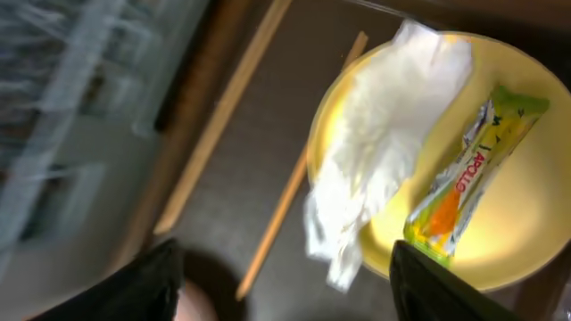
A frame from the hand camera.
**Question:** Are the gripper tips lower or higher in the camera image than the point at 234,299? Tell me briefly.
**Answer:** The gripper tips are higher in the camera image.

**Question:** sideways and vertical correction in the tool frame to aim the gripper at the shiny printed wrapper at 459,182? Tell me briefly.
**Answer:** Move 4.8 inches to the right and 1.0 inches down.

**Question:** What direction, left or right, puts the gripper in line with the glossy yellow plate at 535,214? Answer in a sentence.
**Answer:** To grasp the glossy yellow plate at 535,214, the jaws have to slide right.

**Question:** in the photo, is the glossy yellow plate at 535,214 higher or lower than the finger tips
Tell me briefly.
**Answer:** In the photo, the glossy yellow plate at 535,214 appears higher than the finger tips.

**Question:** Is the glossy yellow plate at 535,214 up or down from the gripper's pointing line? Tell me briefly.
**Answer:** Move down.

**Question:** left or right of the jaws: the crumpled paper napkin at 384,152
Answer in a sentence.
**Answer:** Compared with the jaws, the crumpled paper napkin at 384,152 is off to the right.

